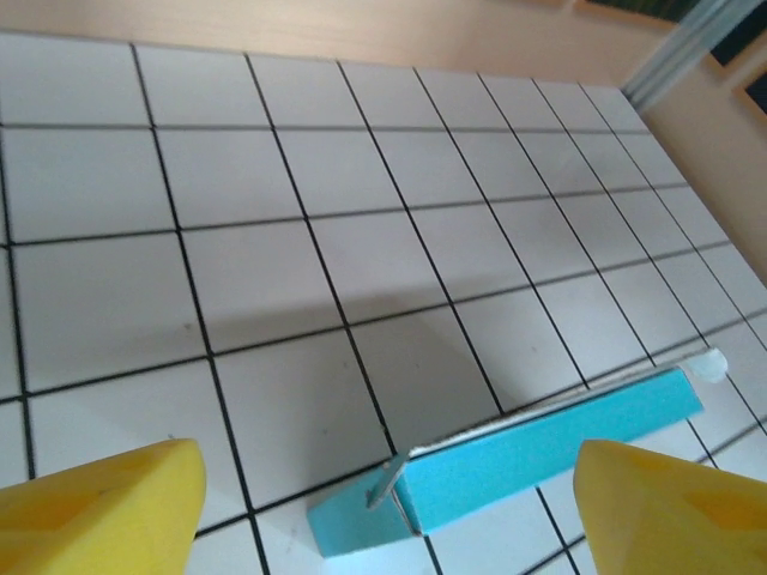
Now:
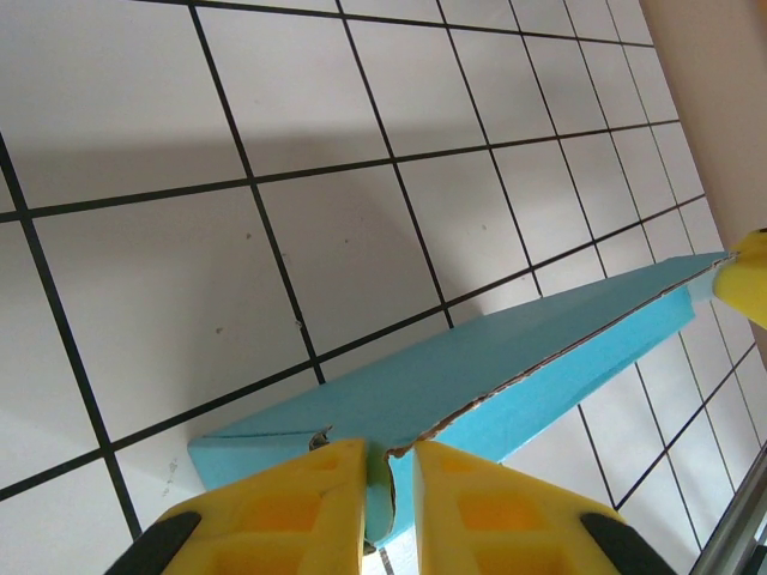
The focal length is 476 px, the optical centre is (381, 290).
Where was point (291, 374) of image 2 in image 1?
[377, 465]
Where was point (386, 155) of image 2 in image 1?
[445, 300]
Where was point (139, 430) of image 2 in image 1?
[273, 502]
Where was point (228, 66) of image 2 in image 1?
[330, 254]
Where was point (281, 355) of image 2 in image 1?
[370, 451]
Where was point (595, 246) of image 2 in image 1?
[650, 360]
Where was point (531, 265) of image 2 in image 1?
[584, 379]
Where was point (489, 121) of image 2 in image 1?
[531, 266]
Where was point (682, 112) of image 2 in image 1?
[733, 233]
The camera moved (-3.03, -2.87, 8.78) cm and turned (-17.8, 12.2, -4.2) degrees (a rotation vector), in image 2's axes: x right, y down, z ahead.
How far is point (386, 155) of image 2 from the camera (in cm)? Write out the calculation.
Same point in image 1: (445, 300)
Lens distortion: small
With the camera's turn undone = (445, 300) rotated by (17.8, -12.2, 4.2) degrees = (348, 149)
Parallax in x = 348 - 386 = -38 px
Pixels from centre = 348 - 381 = -33 px
Depth = (focal length * move right - pixels from centre * move ahead) / parallax = (476 * (-3.03) - (-33) * 8.78) / (-38) = (-1442.28 - (-289.74)) / (-38) = -1152.54 / (-38) = 30.3 cm
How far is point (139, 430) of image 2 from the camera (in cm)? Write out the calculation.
Same point in image 1: (273, 502)
Lens distortion: small
With the camera's turn undone = (273, 502) rotated by (17.8, -12.2, 4.2) degrees = (163, 339)
Parallax in y = 339 - 430 = -91 px
Pixels from centre = 339 - 290 = 49 px
Depth = (focal length * move down - pixels from centre * move ahead) / parallax = (476 * (-2.87) - 49 * 8.78) / (-91) = (-1366.12 - 430.22) / (-91) = -1796.34 / (-91) = 19.7 cm
